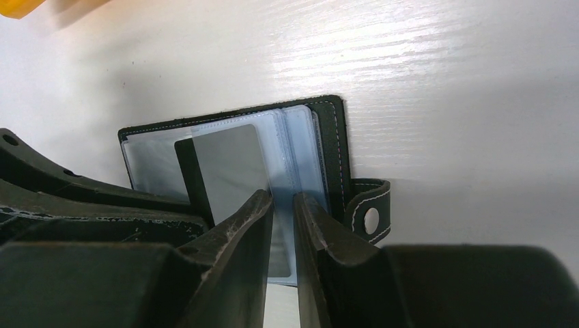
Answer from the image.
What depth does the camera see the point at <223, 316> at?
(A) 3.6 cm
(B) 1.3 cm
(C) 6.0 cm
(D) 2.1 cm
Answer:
C
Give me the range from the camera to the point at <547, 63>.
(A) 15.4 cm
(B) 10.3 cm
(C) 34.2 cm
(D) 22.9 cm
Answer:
B
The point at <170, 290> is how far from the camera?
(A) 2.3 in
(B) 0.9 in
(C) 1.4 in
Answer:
C
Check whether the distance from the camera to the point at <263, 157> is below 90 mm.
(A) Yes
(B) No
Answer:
B
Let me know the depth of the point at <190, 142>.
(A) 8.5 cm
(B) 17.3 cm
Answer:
B
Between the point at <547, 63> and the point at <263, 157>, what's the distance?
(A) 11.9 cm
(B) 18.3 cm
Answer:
A
